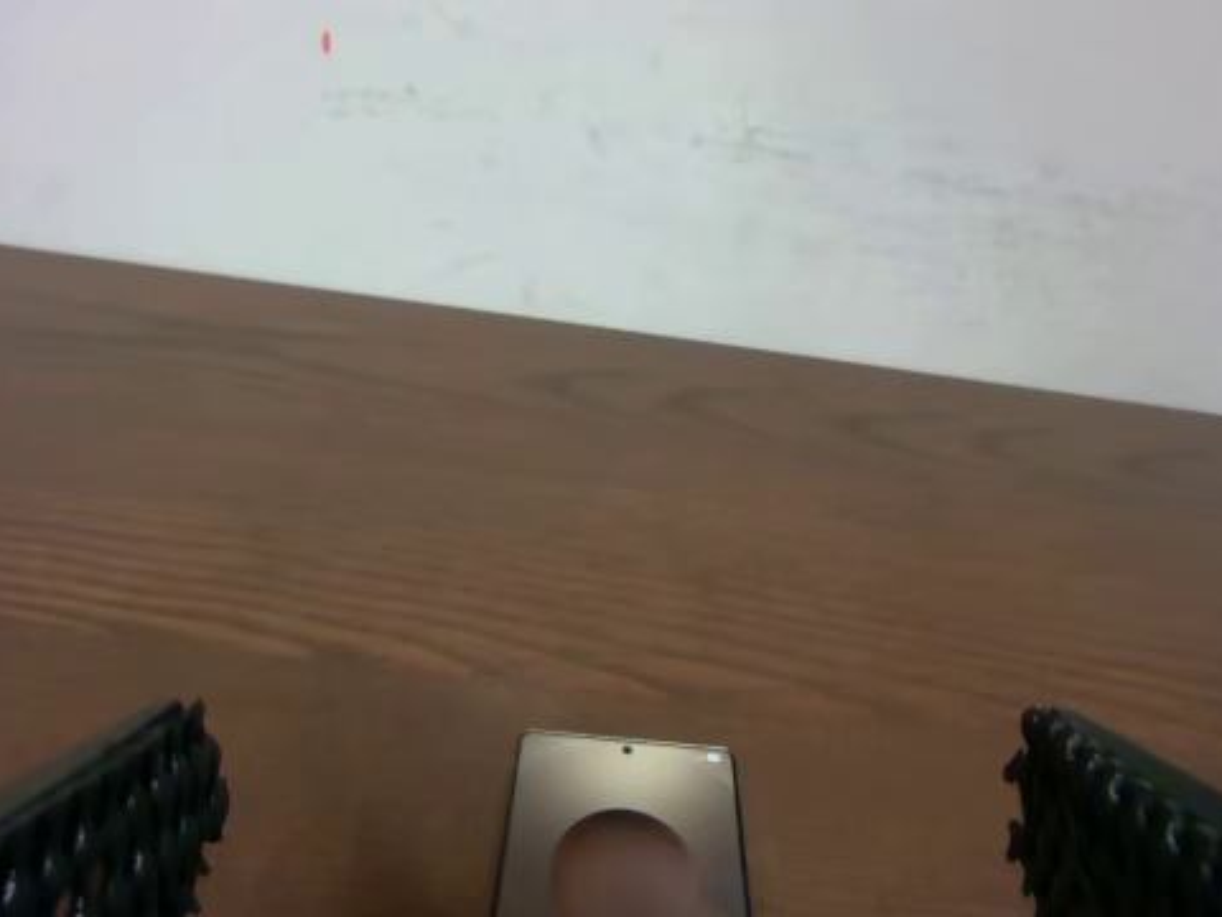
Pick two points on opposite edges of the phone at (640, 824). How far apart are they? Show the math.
True span ≈ 7.7 cm
Edge pixels: (507, 824), (739, 824)
Apparent span = 739 - 507 = 232 px
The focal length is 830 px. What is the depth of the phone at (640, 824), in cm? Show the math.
Depth = focal length × true span / apparent span = 830 × 7.7 / 232 = 27.5 cm
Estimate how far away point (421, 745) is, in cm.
29.0
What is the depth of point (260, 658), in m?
0.312
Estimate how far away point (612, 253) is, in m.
0.587
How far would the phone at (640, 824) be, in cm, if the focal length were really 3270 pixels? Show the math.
Depth = focal length × true span / apparent span = 3270 × 7.7 / 232 = 108.5 cm
